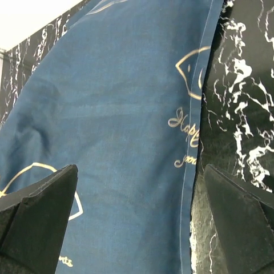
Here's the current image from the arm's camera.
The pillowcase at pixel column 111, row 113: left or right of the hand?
left

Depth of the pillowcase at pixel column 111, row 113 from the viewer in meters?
0.376 m

